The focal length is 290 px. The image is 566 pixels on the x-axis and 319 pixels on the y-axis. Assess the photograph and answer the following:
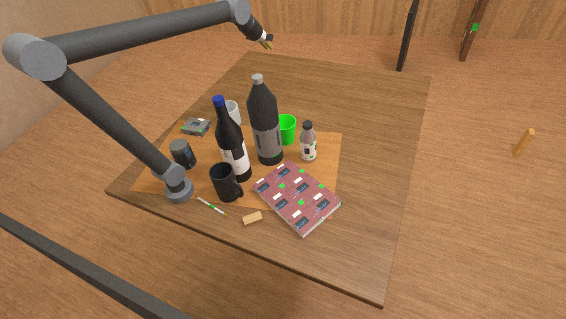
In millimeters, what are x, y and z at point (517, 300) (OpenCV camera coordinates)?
(1163, 699, 1430)

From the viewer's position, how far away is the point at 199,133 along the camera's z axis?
42.76 inches

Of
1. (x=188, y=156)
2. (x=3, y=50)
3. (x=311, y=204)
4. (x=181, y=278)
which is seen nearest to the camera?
(x=3, y=50)

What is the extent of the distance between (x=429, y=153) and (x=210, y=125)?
1698 millimetres

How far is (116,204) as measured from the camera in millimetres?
2066

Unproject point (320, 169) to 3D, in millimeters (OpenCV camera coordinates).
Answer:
(122, 34, 937)

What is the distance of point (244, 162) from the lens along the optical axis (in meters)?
0.881

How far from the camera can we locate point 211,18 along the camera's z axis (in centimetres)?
70.7

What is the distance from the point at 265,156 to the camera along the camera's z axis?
934 mm

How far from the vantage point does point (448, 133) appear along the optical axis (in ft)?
7.397

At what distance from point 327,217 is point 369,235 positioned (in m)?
0.120

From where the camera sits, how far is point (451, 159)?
81.57 inches

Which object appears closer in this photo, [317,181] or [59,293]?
[317,181]

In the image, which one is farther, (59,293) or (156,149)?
(59,293)

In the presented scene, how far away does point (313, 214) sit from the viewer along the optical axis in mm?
797

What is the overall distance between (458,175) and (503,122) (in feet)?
2.419

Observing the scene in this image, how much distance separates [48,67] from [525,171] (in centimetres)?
251.7
